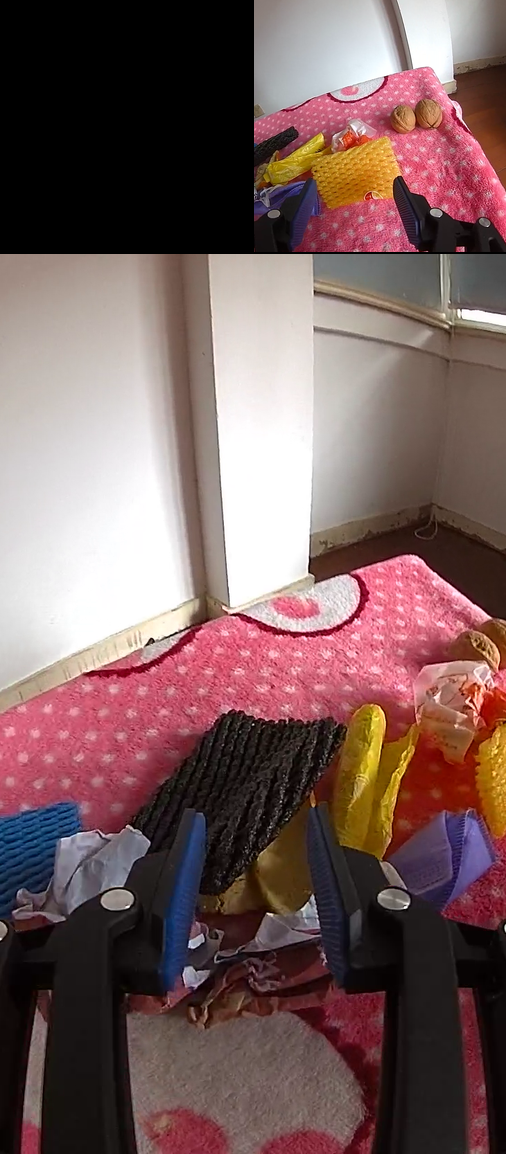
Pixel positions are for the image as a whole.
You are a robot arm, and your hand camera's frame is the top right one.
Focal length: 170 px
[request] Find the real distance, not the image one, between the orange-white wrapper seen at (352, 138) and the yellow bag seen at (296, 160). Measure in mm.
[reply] 74 mm or so.
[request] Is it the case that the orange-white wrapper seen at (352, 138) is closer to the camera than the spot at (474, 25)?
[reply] yes
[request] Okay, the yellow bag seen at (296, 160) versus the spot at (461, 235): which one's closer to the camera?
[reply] The spot at (461, 235) is closer to the camera.
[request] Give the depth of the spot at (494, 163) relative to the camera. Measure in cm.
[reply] Somewhere near 67.0 cm.
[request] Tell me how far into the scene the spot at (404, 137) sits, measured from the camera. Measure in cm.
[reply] Around 20.9 cm.
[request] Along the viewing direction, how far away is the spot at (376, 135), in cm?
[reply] The spot at (376, 135) sits about 22.1 cm away.
